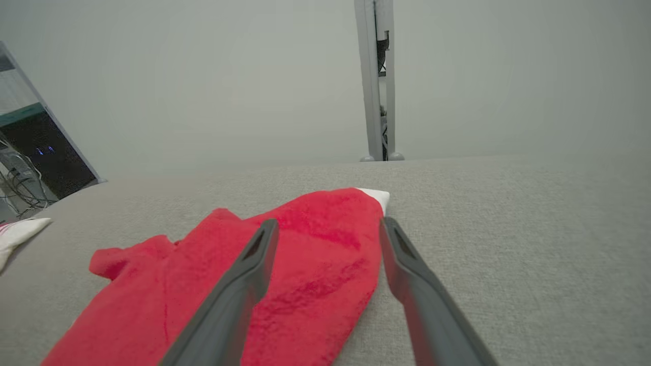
How far is the surface at (75, 278) from me, looking through this camera? Use inches. Answer: Seen from the camera, the surface at (75, 278) lies at a depth of 9.7in.
Which is at a greater distance from the camera, the surface at (308, 170) or the surface at (116, 103)? Answer: As for the surface at (308, 170) and the surface at (116, 103), the farther away is the surface at (116, 103).
What distance separates the surface at (518, 181) from the camera? Use inches. Answer: The surface at (518, 181) appears at a camera distance of 10.3in.
In terms of distance to the camera, which is greater: the surface at (565, 282) or the surface at (154, 58)? Answer: Between the surface at (565, 282) and the surface at (154, 58), the one lying at greater depth is the surface at (154, 58).
Checking: how far is the surface at (288, 82) from the surface at (518, 181)? Use inches. Answer: As the crow flies, the surface at (288, 82) to the surface at (518, 181) is 19.7in.
Measure the surface at (75, 278) to the surface at (565, 282), straight line. Use inches. Answer: The straight-line distance between the surface at (75, 278) and the surface at (565, 282) is 16.7in.
